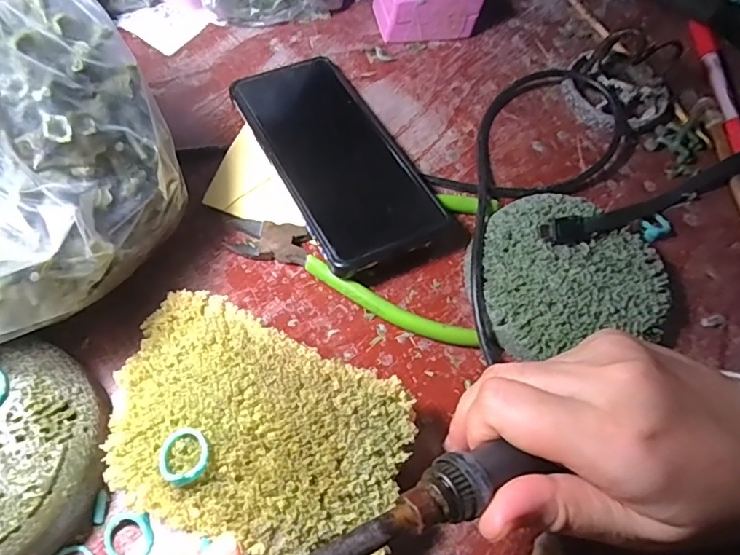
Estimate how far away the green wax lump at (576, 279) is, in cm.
28.8
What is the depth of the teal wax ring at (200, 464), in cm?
21.0
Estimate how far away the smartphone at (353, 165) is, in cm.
31.9
